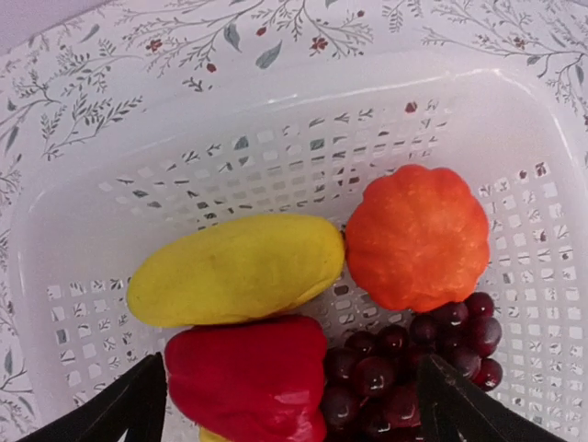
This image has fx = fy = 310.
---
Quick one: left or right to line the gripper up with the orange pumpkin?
Right.
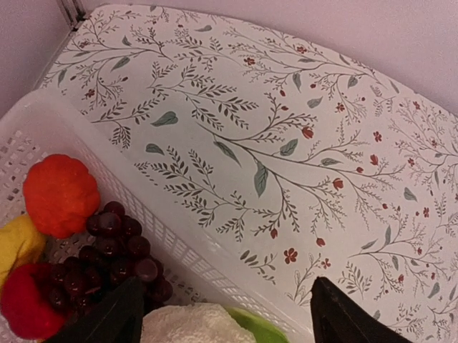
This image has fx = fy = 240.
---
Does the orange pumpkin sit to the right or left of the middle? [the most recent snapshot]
Left.
